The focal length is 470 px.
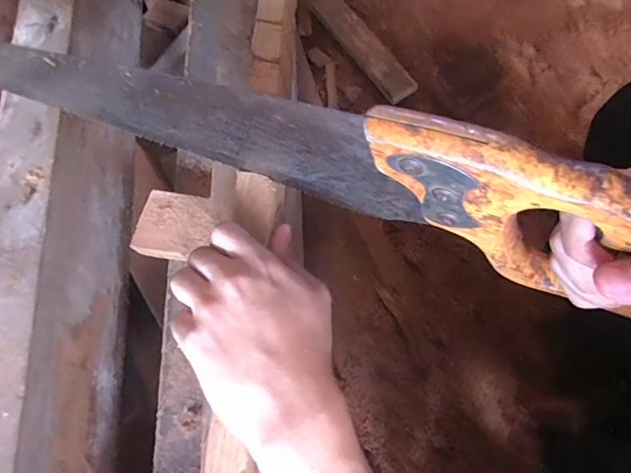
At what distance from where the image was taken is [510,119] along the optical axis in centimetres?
84.1

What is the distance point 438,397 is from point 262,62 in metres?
0.531

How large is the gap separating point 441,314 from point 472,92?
0.431 metres

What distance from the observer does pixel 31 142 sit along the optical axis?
39.9cm

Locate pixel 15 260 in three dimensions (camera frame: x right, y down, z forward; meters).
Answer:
(-0.215, 0.016, 0.363)

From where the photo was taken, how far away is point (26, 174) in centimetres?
38.7

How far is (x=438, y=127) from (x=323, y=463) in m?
0.170

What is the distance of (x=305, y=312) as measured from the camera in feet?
0.891

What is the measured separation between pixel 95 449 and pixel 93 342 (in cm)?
8.4

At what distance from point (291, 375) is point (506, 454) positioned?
0.536 m

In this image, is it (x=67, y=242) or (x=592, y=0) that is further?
(x=592, y=0)

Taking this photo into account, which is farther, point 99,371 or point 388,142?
point 99,371

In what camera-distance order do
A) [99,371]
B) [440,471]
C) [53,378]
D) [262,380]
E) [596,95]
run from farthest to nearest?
1. [596,95]
2. [440,471]
3. [99,371]
4. [53,378]
5. [262,380]

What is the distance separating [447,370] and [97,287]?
48.1 cm

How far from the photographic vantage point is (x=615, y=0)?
0.880m

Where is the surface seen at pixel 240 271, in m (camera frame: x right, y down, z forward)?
(-0.041, 0.019, 0.274)

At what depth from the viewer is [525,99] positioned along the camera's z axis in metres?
0.834

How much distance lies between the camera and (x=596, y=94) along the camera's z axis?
31.73 inches

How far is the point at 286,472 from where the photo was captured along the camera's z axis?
0.239 meters

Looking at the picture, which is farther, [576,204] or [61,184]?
[61,184]

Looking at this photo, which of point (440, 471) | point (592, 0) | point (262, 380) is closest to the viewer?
point (262, 380)

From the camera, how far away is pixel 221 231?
290 millimetres

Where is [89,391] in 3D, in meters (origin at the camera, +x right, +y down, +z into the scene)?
(-0.181, 0.124, 0.409)
